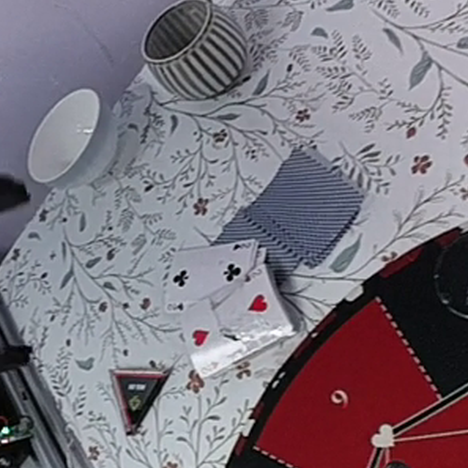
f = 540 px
[request] After a quarter turn clockwise of the image, which of the striped grey-and-white cup or the black-red triangle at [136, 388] lies closer to the right edge?
[reply] the striped grey-and-white cup
[request] Which border of the frame, left or right, lies nearest the black-red triangle?
[reply] left
